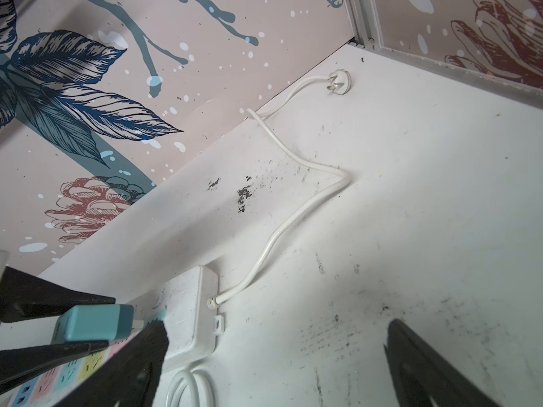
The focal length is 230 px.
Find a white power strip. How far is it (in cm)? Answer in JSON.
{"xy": [174, 304], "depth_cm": 23.4}
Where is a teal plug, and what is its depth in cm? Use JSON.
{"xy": [90, 323], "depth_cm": 17.9}
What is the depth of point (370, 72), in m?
0.345
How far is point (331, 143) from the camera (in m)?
0.299
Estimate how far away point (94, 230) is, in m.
0.610
